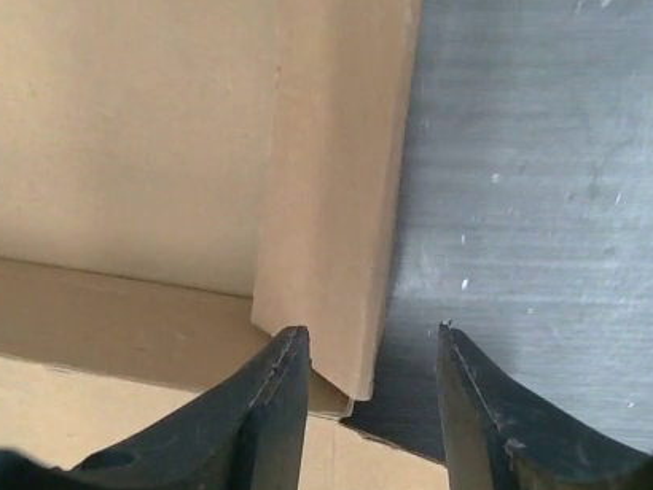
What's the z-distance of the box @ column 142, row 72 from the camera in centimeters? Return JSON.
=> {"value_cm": 23.2}
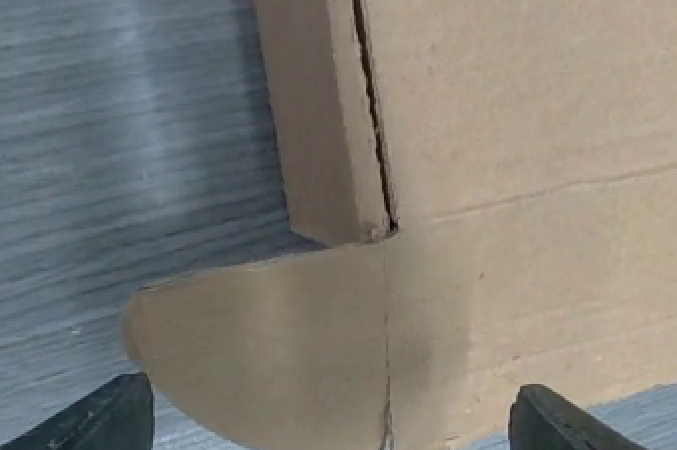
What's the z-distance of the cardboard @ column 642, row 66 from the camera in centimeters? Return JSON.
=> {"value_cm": 16.3}
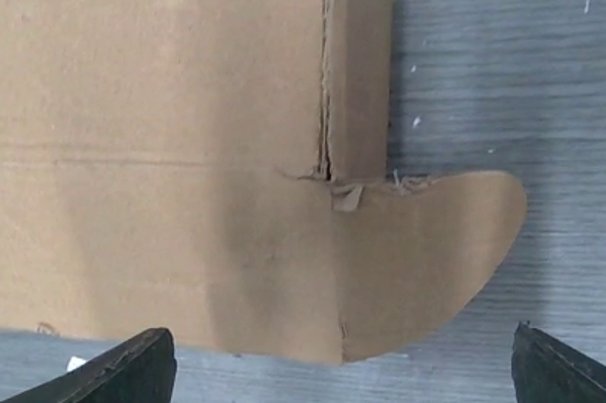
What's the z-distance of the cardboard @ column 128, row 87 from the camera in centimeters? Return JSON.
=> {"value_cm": 15.9}
